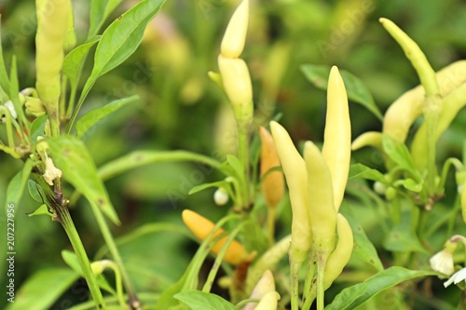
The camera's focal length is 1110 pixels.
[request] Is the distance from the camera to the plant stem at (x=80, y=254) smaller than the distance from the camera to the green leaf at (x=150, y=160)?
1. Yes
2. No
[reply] 1
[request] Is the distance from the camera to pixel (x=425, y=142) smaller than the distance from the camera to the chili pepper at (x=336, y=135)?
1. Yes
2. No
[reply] 2
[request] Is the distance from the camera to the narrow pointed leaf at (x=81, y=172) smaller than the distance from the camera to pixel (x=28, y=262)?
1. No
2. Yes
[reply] 2
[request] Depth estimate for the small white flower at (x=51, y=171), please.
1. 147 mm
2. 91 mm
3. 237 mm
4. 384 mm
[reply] 4
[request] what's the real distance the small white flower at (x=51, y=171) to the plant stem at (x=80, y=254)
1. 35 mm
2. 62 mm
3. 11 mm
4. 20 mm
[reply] 1
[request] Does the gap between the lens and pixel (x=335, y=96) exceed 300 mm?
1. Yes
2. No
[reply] 1
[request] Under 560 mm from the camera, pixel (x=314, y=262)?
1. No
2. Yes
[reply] 2
